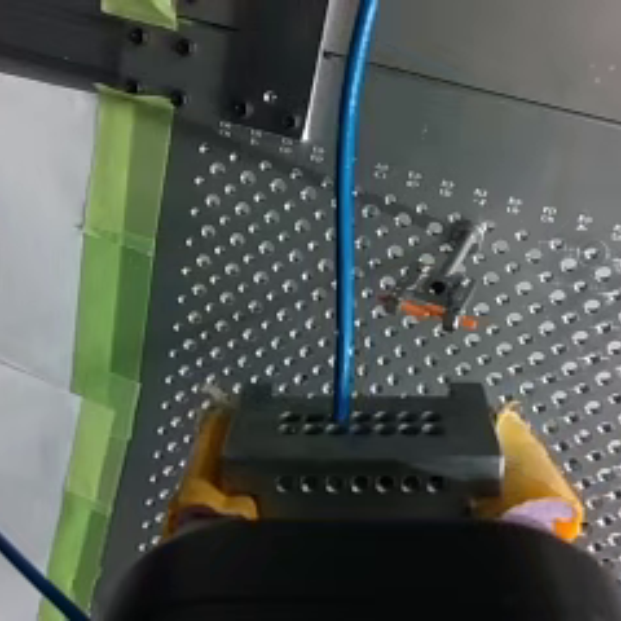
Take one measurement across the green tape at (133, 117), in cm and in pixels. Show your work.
Real size ≈ 4.8 cm
Edges: (76, 346), (141, 353)
Size in pixels = √((141 − 76)² + (353 − 346)²) = 65 px
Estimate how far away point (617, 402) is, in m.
0.47
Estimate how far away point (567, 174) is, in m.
0.43
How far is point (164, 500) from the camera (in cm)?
57.0
